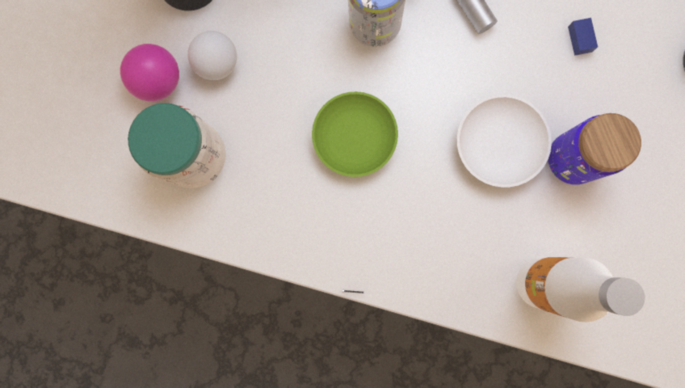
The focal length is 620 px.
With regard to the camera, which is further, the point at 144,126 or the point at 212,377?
the point at 212,377

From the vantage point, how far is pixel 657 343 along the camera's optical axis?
713 millimetres

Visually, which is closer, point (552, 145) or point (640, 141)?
point (640, 141)

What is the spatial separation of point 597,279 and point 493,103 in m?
0.267

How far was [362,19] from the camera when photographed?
675mm

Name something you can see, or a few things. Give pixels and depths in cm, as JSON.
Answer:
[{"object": "ball", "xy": [149, 72], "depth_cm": 69.6}, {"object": "jar", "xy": [176, 145], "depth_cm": 63.3}, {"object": "bowl", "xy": [355, 134], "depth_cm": 74.3}, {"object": "bottle", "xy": [577, 288], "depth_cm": 55.3}]

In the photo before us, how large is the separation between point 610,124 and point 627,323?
0.806 ft

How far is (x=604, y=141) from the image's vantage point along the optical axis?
2.035ft

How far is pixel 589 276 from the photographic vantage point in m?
0.551

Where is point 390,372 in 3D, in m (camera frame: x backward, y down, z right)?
(-1.368, 0.391, 0.105)

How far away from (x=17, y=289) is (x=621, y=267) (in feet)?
4.170

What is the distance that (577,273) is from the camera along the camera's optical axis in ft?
1.849

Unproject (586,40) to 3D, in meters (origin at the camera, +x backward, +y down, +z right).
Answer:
(-0.729, -0.180, 0.285)

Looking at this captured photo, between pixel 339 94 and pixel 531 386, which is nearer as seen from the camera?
pixel 339 94

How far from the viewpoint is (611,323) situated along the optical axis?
0.717 meters

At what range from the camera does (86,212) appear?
0.749 metres

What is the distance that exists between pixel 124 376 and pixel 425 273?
3.054ft

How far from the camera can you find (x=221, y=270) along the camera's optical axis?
1401 mm
